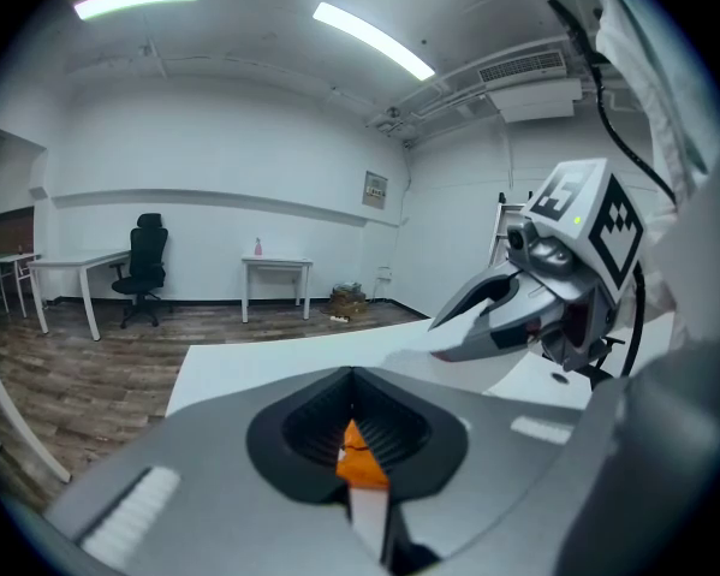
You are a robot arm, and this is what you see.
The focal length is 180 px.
From the camera, how far is the spot at column 315, row 225, in centimeters?
Answer:
That's 227 cm.
Which is the closer of the two, the spot at column 233, row 257 or the spot at column 404, row 159?
Answer:
The spot at column 233, row 257 is nearer.
which one closer to camera, the spot at column 209, row 302 or the spot at column 452, row 214?
Answer:
The spot at column 209, row 302, I think.
The spot at column 233, row 257 to the spot at column 315, row 225, how far, in centimeters?
Answer:
I get 111 cm.
Quick one: the spot at column 332, row 197 nearer the lens than the spot at column 241, row 161? Write 1 for yes and 0 for no.
Answer:
0
Any idea how far the spot at column 332, row 197 is from the spot at column 404, row 159, in centimeters?
Answer:
approx 151 cm
